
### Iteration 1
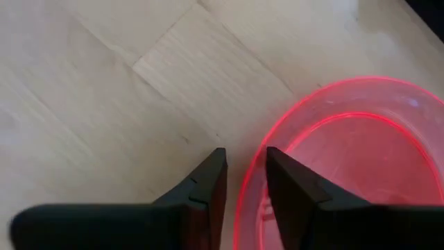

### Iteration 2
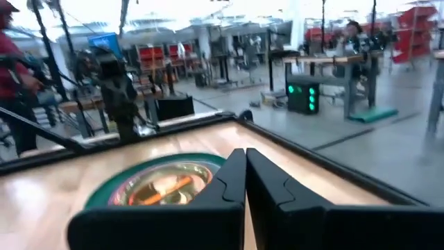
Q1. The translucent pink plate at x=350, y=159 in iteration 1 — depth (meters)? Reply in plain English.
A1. The camera is separated from the translucent pink plate at x=350, y=159 in iteration 1 by 0.118 metres.

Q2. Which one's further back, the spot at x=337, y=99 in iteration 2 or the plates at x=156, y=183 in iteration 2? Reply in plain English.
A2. From the camera's viewpoint, the farther of the spot at x=337, y=99 in iteration 2 and the plates at x=156, y=183 in iteration 2 is the spot at x=337, y=99 in iteration 2.

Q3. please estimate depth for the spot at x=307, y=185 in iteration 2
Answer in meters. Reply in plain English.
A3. The estimated depth of the spot at x=307, y=185 in iteration 2 from the camera is 0.412 metres.

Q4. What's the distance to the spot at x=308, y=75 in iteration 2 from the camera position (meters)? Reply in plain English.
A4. The distance between the lens and the spot at x=308, y=75 in iteration 2 is 3.705 metres.

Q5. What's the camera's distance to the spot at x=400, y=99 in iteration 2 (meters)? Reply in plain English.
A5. Measured from the camera, the spot at x=400, y=99 in iteration 2 is 3.765 metres away.

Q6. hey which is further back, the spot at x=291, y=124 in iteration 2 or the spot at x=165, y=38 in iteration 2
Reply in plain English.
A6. Seen from the camera, of the spot at x=291, y=124 in iteration 2 and the spot at x=165, y=38 in iteration 2 the further one is the spot at x=165, y=38 in iteration 2.

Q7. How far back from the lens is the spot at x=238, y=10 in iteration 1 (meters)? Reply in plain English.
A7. The spot at x=238, y=10 in iteration 1 appears at a camera distance of 0.117 metres.

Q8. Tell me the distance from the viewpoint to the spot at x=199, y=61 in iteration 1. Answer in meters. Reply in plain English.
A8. The depth of the spot at x=199, y=61 in iteration 1 is 0.110 metres.

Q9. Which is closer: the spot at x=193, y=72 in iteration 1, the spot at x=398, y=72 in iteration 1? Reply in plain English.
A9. Of the spot at x=398, y=72 in iteration 1 and the spot at x=193, y=72 in iteration 1, the one nearer the lens is the spot at x=193, y=72 in iteration 1.

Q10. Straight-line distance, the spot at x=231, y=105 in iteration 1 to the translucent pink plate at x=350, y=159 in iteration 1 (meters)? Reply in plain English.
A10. The distance from the spot at x=231, y=105 in iteration 1 to the translucent pink plate at x=350, y=159 in iteration 1 is 0.069 metres.

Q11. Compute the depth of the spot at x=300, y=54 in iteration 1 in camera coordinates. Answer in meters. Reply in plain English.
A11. Relative to the camera, the spot at x=300, y=54 in iteration 1 sits at a depth of 0.123 metres.

